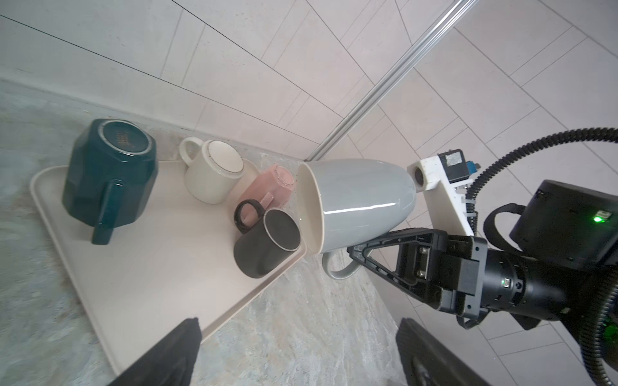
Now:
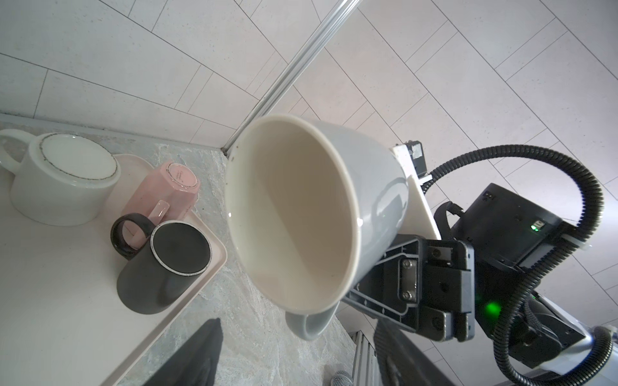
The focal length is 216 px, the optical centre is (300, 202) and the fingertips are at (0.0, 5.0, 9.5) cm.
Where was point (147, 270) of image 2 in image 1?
[257, 242]
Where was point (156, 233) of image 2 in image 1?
[267, 214]
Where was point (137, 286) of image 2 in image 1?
[246, 254]
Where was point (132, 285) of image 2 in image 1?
[243, 253]
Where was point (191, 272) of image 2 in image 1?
[288, 248]
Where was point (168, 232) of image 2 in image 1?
[274, 215]
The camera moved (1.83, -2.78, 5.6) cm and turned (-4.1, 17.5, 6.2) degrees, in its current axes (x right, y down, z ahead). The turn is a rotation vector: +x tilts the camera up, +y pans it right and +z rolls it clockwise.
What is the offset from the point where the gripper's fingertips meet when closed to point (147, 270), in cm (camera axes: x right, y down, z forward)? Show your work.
In image 1: (257, 242)
Lens distortion: small
Corrected for the turn = (257, 242) rotated by (4.1, -17.5, -6.2) degrees = (187, 238)
Disparity in x = 187 − 147 = 40 px
Pixels from centre = 187 − 300 = -113 px
Depth = (focal length × move right − pixels from centre × move ahead) / disparity = (216 × 1.83 − (-113) × 5.6) / 40 = (395.28 − (-632.8)) / 40 = 1028.08 / 40 = 25.7 cm
Right of the camera ≈ -18.1 cm
Down from the camera ≈ 7.6 cm
Offset = (right, down, depth) − fingertips = (-18.1, 7.6, 25.7) − (0.0, 5.0, 9.5) = (-18.1, 2.6, 16.2) cm
Between the fingers? no
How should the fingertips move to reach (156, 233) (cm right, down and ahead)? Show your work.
In image 1: (267, 214)
Lens distortion: small
Corrected for the turn = (267, 214) rotated by (4.1, -17.5, -6.2) degrees = (195, 207)
Disparity in x = 195 − 156 = 39 px
Pixels from centre = 195 − 300 = -105 px
Depth = (focal length × move right − pixels from centre × move ahead) / disparity = (216 × 1.83 − (-105) × 5.6) / 39 = (395.28 − (-588)) / 39 = 983.28 / 39 = 25.2 cm
Right of the camera ≈ -16.7 cm
Down from the camera ≈ 3.4 cm
Offset = (right, down, depth) − fingertips = (-16.7, 3.4, 25.2) − (0.0, 5.0, 9.5) = (-16.7, -1.6, 15.7) cm
Between the fingers? no
